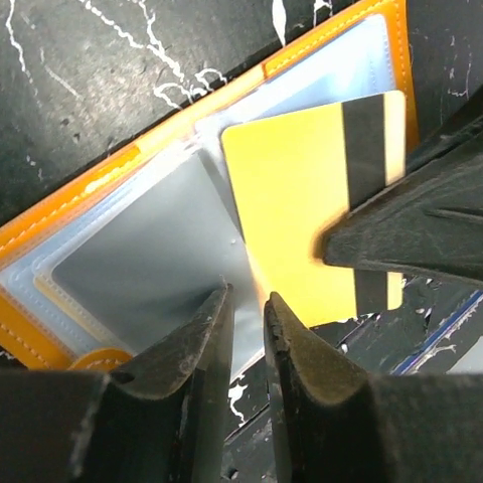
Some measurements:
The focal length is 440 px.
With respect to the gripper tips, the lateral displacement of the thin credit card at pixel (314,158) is 2.1 cm to the right.
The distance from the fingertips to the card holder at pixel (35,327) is 6.5 cm.
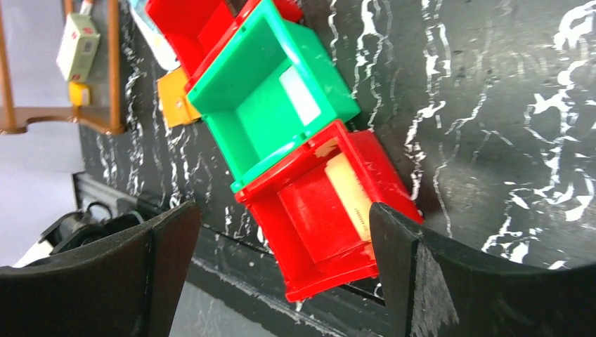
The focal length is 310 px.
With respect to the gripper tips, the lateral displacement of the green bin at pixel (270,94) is 2.3 cm to the left.
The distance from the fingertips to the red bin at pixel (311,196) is 20.3 cm.
